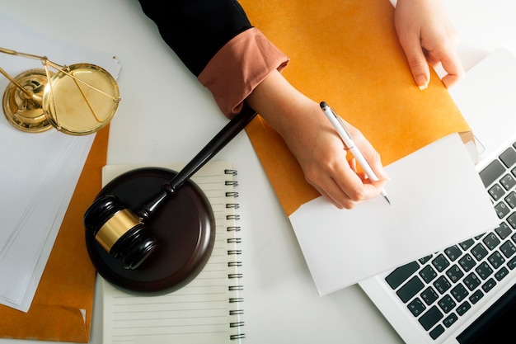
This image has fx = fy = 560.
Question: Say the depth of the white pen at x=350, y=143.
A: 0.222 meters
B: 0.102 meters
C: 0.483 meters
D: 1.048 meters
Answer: C

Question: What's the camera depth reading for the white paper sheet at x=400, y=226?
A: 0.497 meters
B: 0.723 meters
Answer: A

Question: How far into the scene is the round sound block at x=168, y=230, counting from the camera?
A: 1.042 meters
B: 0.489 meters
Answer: B

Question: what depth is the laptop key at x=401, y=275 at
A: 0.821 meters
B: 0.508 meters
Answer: B

